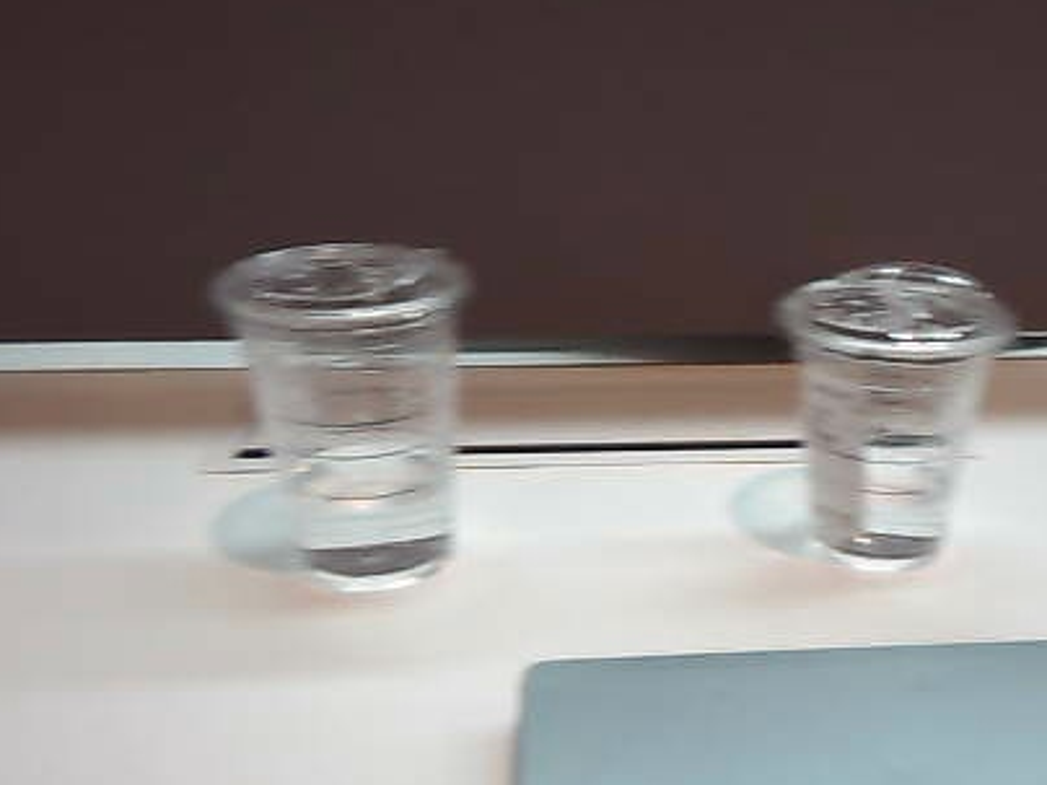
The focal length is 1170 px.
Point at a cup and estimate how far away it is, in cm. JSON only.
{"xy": [345, 325], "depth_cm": 42.8}
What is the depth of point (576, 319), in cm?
72.4
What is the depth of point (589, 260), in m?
0.71
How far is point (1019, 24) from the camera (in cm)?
66.3
